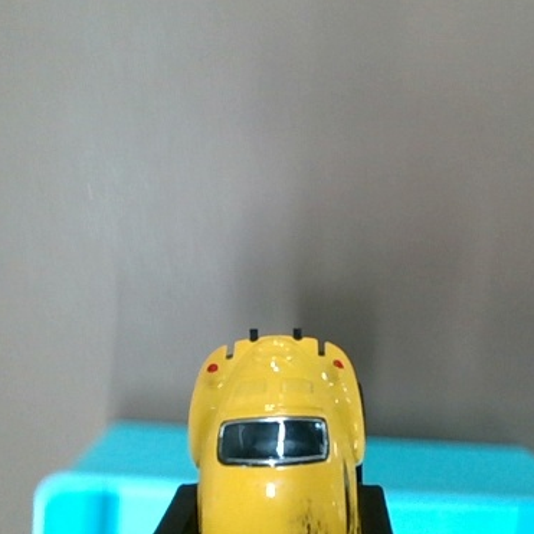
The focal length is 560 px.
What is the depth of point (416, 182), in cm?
36.7
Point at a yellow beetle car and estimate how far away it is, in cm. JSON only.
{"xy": [275, 419], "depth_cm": 13.4}
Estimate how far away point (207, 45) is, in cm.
33.7
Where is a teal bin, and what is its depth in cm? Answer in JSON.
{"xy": [505, 521], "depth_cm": 41.4}
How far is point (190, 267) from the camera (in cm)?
35.6
